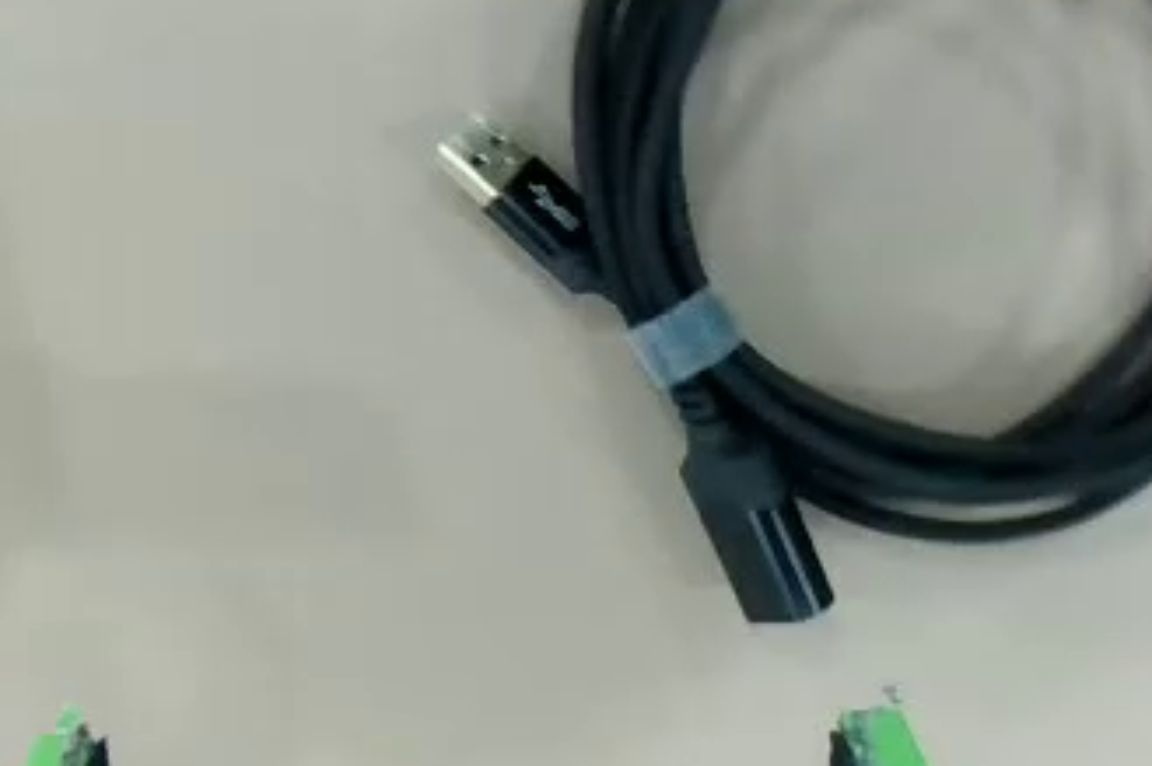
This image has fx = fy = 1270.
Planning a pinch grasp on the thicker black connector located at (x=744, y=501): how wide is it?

Somewhere near 0.016 m.

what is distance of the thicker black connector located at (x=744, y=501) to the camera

About 0.203 m from the camera.

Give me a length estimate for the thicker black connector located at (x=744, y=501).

Looks like 0.035 m.

